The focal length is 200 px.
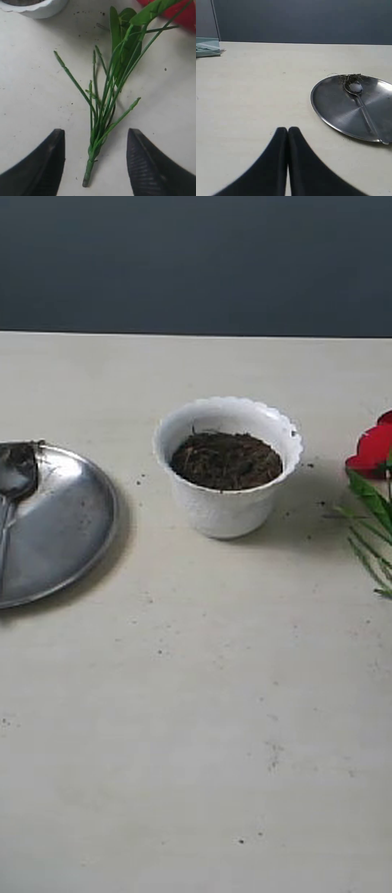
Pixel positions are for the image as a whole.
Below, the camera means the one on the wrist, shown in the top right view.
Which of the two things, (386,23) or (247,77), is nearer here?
(247,77)

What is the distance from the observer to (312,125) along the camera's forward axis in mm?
365

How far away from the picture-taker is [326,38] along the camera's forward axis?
0.905 metres

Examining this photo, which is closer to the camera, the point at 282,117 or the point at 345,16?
the point at 282,117

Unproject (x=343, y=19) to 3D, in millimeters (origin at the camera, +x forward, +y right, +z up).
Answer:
(855, 210, 336)

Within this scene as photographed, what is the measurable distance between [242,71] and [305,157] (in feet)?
1.506

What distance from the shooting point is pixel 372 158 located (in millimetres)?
316

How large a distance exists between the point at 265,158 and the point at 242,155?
24.5cm

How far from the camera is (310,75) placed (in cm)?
50.6

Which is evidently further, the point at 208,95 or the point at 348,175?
the point at 208,95

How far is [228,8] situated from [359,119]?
2.517 ft

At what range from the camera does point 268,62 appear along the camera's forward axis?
55.5 cm

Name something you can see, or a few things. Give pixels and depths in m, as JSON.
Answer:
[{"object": "pale green plastic scoop", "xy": [196, 46], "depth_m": 0.602}]

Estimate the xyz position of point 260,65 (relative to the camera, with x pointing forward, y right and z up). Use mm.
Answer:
(538, -90, 87)

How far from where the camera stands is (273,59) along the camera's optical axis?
57.2cm

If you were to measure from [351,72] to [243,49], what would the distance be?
336 mm

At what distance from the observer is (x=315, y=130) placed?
0.355 meters

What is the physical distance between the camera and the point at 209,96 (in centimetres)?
42.4
